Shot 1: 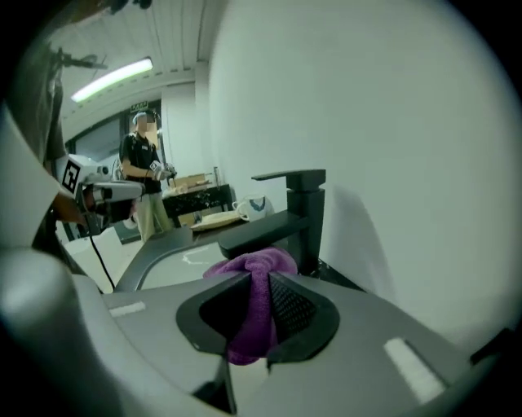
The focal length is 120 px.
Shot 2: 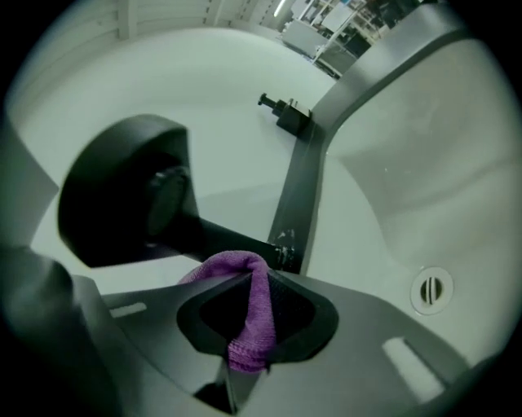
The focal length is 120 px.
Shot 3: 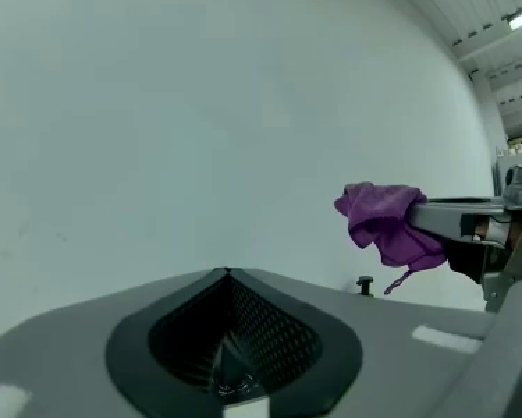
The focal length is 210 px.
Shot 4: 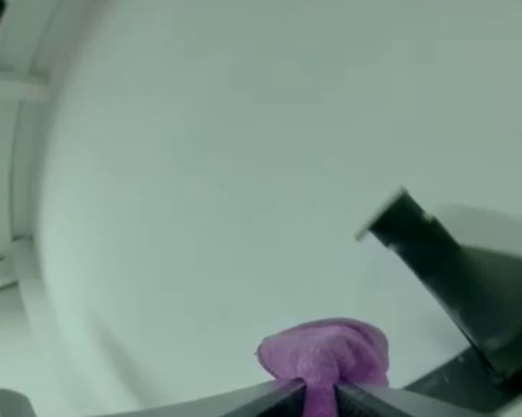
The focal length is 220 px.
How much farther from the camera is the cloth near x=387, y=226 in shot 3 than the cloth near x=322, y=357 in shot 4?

124 mm.

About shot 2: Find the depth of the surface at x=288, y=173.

~255 mm.

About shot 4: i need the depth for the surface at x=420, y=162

~193 mm.

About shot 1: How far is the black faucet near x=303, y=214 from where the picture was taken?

~157 mm.

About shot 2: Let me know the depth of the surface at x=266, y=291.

~95 mm.

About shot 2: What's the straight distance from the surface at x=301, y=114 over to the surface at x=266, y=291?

~358 mm.

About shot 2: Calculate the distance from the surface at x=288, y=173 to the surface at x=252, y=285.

~222 mm.

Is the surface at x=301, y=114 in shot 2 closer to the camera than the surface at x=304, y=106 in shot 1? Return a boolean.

False

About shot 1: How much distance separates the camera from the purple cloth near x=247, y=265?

~105 mm.

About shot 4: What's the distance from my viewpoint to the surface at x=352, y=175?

~231 mm.

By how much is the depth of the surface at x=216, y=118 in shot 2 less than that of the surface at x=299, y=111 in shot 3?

236 mm.

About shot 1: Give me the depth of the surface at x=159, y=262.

~267 mm.

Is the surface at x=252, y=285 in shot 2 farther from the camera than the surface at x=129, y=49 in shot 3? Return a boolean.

False

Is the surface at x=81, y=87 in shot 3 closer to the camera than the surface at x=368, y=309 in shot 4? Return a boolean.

False

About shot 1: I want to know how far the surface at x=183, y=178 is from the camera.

~1699 mm.

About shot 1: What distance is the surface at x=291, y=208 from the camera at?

~172 mm.

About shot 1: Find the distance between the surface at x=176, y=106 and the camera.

~1435 mm.

